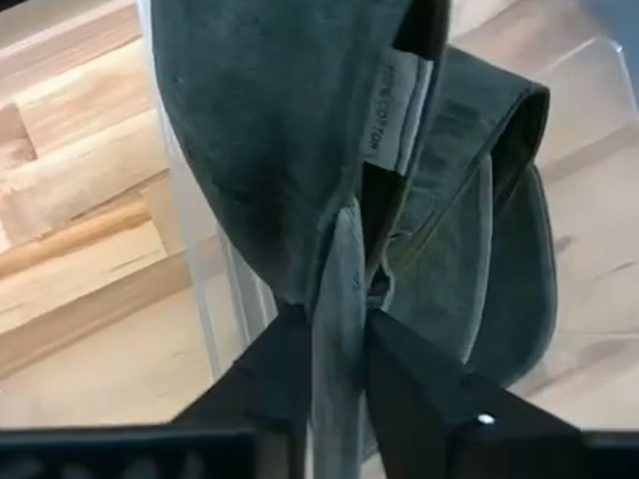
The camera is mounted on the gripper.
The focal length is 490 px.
To put the white label at (391, 111) on the opposite side of the grey-green hat at (277, 134) in the camera's view, should it be moved left or right?
A) right
B) left
-> B)
Turn this photo 90° to the right: does the white label at (391, 111) end up below or above the grey-green hat at (277, 134)?
A) below
B) above
-> A)
